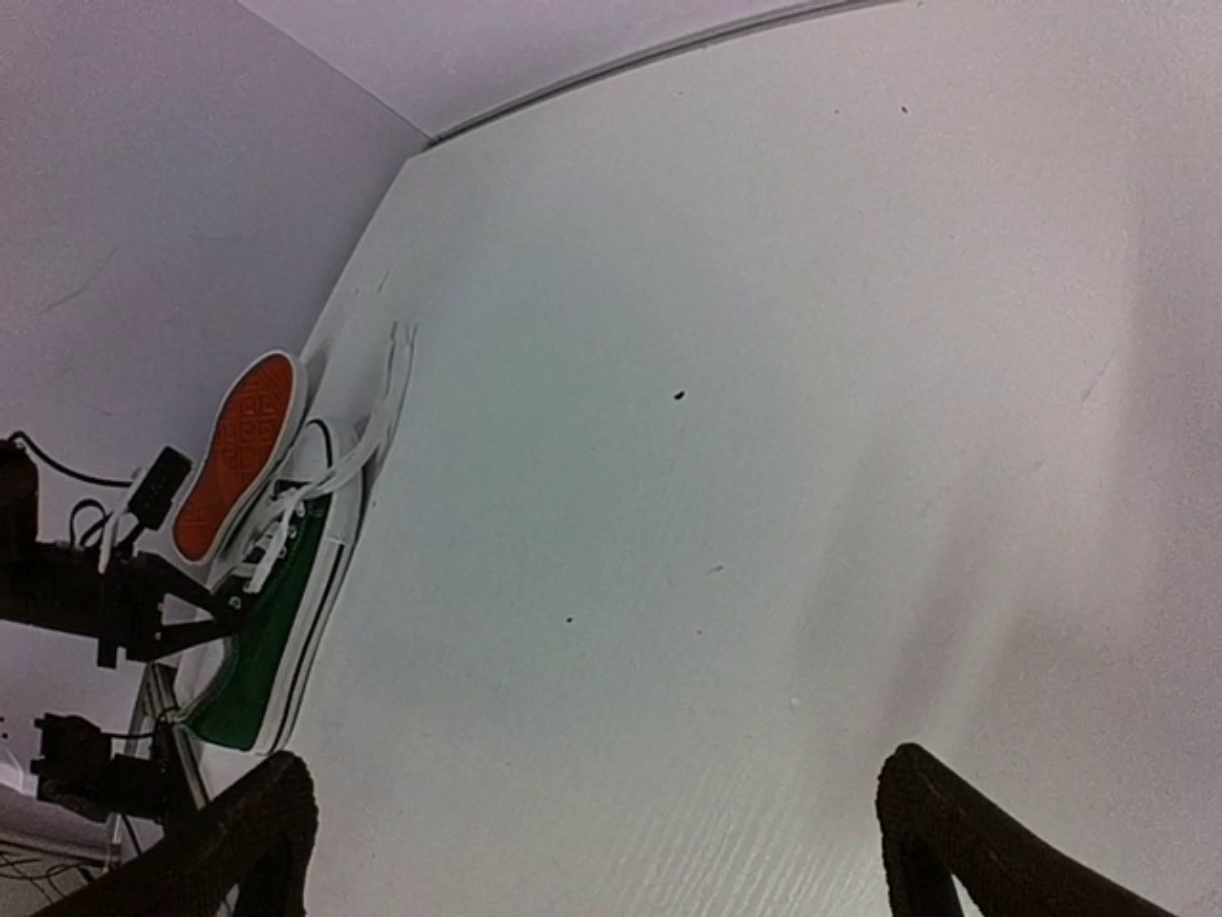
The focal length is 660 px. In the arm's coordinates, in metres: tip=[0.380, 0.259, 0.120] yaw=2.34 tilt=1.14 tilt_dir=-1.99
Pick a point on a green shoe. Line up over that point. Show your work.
Green shoe: at (298, 535)
Going straight down, the gripper lands at: (857, 782)
Error right in the picture: about -0.354 m
Error up in the picture: about 0.175 m
Picture right, in the arm's axes = (cos(yaw), sin(yaw)) = (cos(2.34), sin(2.34)) = (-0.696, 0.718)
Picture up, in the arm's axes = (-sin(yaw), cos(yaw)) = (-0.718, -0.696)
Move = error right * picture right + error up * picture up = -0.354 * (-0.696, 0.718) + 0.175 * (-0.718, -0.696) = (0.121, -0.376) m
New position = tip + move = (0.380, 0.259) + (0.121, -0.376) = (0.501, -0.117) m
Distance to move = sqrt(0.121^2 + (-0.376)^2) = 0.395 m
Lined up to begin with (within 0.02 m)? 0.395 >= 0.02, so no
